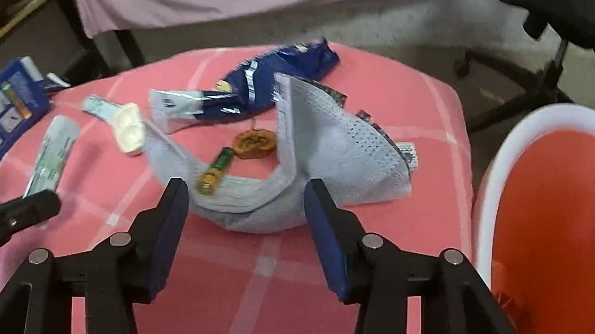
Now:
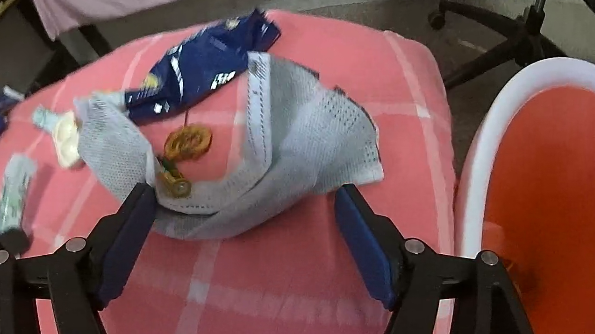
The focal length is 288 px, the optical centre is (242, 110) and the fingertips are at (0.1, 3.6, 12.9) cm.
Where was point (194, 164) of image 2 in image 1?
[256, 162]
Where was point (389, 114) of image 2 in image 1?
[423, 137]
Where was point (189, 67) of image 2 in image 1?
[261, 80]
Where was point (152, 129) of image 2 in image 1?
[219, 129]
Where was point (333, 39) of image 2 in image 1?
[387, 74]
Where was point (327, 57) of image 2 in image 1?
[377, 87]
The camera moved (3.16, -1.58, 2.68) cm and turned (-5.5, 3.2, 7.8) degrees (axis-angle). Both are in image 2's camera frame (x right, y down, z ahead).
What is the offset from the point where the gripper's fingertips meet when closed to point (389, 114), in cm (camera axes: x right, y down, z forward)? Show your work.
Match in image 1: (423, 137)
Lens distortion: noticeable, but triangulation still works here
With the camera's turn undone = (423, 137) rotated by (5.5, -3.2, -7.8) degrees = (401, 86)
Parallax in y = 86 - 114 = -28 px
Pixels from centre = 86 - 110 = -24 px
Depth = (focal length * move down - pixels from centre * move ahead) / parallax = (288 * (-1.58) - (-24) * 2.68) / (-28) = (-455.04 - (-64.32)) / (-28) = -390.72 / (-28) = 14.0 cm
Right of the camera ≈ 7.9 cm
Down from the camera ≈ 0.2 cm
From the fingertips = (right, down, depth) - fingertips = (7.9, 0.2, 14.0) - (0.1, 3.6, 12.9) = (7.8, -3.4, 1.1) cm
Between the fingers? no
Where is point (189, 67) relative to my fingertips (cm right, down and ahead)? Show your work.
Match in image 1: (261, 80)
Lens distortion: small
With the camera's turn undone = (261, 80) rotated by (5.5, -3.2, -7.8) degrees = (239, 51)
Parallax in x = 239 - 189 = 50 px
Pixels from centre = 239 - 242 = -3 px
Depth = (focal length * move right - pixels from centre * move ahead) / parallax = (288 * 3.16 - (-3) * 2.68) / 50 = (910.08 - (-8.04)) / 50 = 918.12 / 50 = 18.4 cm
Right of the camera = (x - centre x) * depth / focal length = (189 - 242) * 18.4 / 288 = -3.4 cm
Down from the camera = (y - centre y) * depth / focal length = (67 - 110) * 18.4 / 288 = -2.7 cm
From the fingertips = (right, down, depth) - fingertips = (-3.4, -2.7, 18.4) - (0.1, 3.6, 12.9) = (-3.5, -6.3, 5.5) cm
Between the fingers? no
